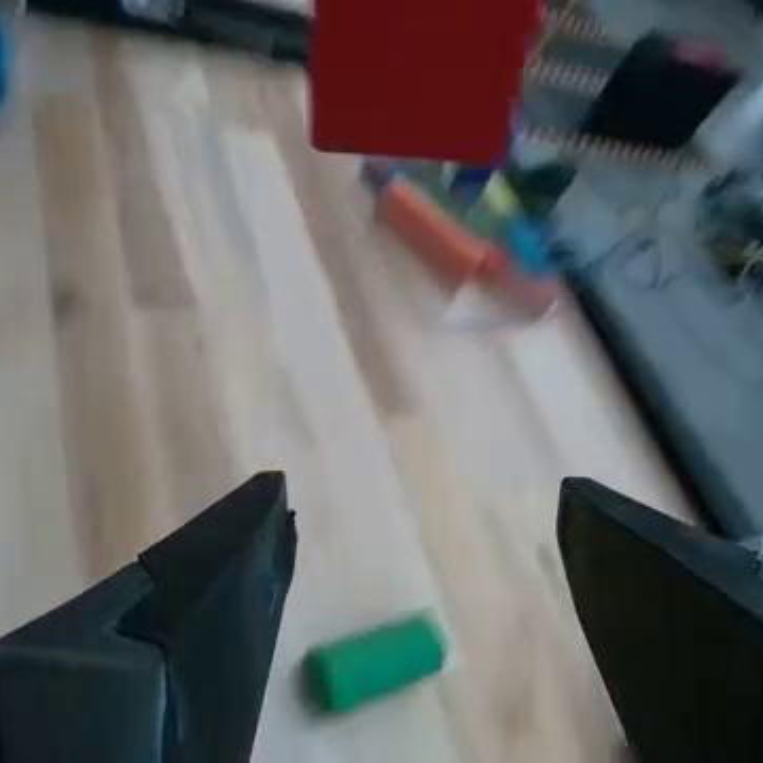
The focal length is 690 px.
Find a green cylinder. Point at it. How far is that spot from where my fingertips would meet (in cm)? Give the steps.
Where the fingertips would meet: at (436, 504), depth ≈ 10.9 cm
Green cylinder: at (376, 662), depth ≈ 30.4 cm
Ahead = object depth - fingertip depth = 30.4 - 10.9 = 19.5 cm
Right of the fingertips ≈ -0.8 cm
Down from the fingertips ≈ 10.3 cm
Total distance = sqrt(ahead^2 + right^2 + down^2) = sqrt(19.5^2 + (-0.8)^2 + 10.3^2) = 22.1 cm
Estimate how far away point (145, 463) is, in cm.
34.6
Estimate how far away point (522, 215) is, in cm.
60.5
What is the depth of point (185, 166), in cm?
48.9
